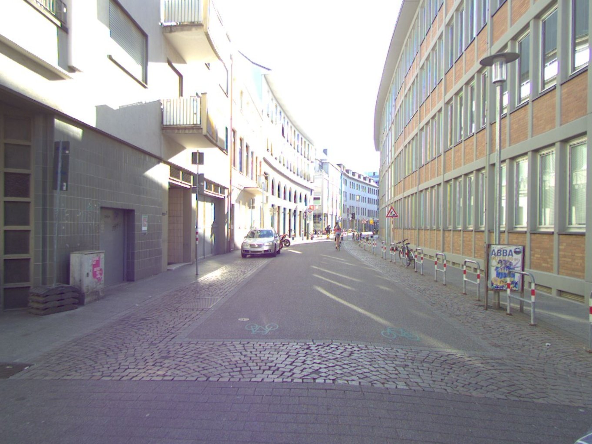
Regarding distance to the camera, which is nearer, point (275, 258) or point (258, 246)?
point (275, 258)

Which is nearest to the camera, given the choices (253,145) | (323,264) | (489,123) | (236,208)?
(489,123)

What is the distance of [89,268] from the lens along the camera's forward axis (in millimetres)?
8138

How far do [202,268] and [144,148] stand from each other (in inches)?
197

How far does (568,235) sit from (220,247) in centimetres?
1689

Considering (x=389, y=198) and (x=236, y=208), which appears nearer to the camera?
(x=236, y=208)

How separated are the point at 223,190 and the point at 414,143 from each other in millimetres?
11841

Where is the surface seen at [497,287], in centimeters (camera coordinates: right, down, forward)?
(388, 124, 892)

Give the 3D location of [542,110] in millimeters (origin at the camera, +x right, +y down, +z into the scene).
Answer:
(5927, -2609, 11297)

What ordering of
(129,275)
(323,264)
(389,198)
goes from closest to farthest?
(129,275) < (323,264) < (389,198)

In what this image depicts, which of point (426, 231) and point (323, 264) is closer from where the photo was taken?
point (323, 264)

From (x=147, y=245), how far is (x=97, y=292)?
3926 mm

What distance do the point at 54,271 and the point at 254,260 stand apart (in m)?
11.4

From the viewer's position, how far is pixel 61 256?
792 centimetres

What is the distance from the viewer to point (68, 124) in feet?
26.7

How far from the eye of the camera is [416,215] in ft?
85.2

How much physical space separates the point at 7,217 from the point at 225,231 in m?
16.5

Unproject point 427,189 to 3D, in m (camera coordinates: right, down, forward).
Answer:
(6.62, -1.60, 23.01)

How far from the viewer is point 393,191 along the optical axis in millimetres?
36900

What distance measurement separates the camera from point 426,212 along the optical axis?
23.0 meters

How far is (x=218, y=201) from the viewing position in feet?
76.9

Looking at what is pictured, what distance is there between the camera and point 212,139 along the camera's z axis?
14.1 m

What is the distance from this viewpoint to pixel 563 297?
9859mm
